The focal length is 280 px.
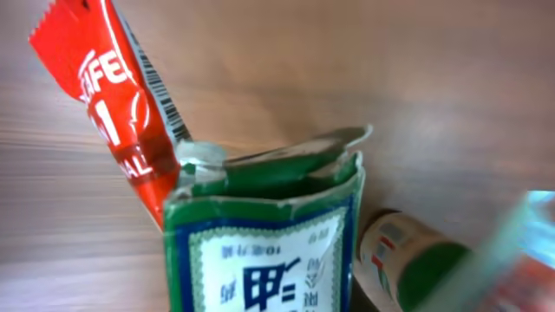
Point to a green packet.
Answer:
(261,252)

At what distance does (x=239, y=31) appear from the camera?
0.669ft

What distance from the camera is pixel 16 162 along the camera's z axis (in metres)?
0.19

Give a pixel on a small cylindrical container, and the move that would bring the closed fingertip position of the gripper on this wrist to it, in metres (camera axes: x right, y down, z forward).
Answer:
[408, 261], offset (0.096, 0.043, 0.109)

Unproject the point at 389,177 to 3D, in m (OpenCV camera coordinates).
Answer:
(0.100, 0.018, 0.250)

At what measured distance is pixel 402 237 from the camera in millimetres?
224

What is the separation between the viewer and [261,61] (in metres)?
0.21

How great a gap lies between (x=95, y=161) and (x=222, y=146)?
9.1 centimetres

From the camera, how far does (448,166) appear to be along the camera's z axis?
0.853 feet

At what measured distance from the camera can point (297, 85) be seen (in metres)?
0.22

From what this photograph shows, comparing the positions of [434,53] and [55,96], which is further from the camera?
[434,53]

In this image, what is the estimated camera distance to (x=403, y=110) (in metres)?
0.24

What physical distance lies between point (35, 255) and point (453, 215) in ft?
1.17

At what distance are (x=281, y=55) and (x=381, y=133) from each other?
10.6cm

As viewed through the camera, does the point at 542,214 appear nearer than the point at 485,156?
Yes

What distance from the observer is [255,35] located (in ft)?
0.68

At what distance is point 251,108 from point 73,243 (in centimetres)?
16.8

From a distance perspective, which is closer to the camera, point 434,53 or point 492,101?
point 434,53

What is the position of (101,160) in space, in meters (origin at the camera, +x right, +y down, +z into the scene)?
(-0.128, 0.003, 0.202)

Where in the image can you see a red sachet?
[114, 113]
